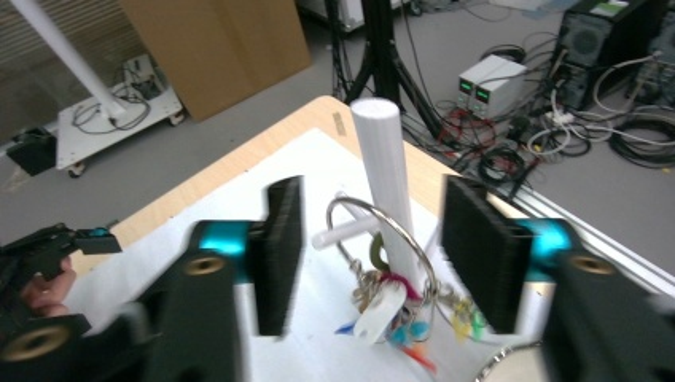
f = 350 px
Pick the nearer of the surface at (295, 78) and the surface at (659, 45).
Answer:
the surface at (659, 45)
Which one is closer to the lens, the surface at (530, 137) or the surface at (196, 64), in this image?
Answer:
the surface at (530, 137)
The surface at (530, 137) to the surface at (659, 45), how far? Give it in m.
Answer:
0.49 m
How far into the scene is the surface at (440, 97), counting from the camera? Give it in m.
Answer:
1.58 m
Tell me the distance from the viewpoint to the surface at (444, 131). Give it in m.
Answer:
1.37 m
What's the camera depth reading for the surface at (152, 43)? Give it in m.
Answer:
1.53 m
